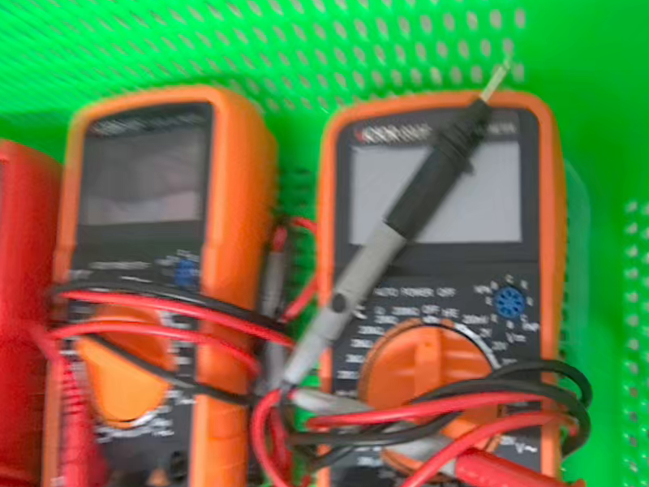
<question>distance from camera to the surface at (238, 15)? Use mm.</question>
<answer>186</answer>
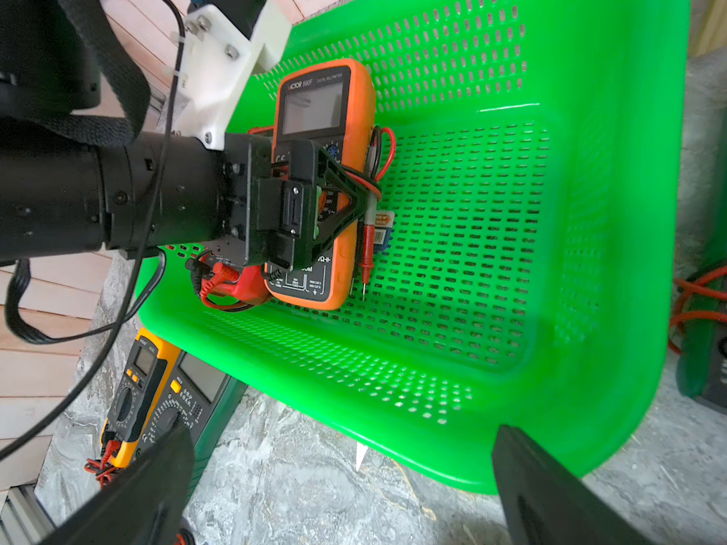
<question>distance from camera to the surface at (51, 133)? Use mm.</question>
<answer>117</answer>
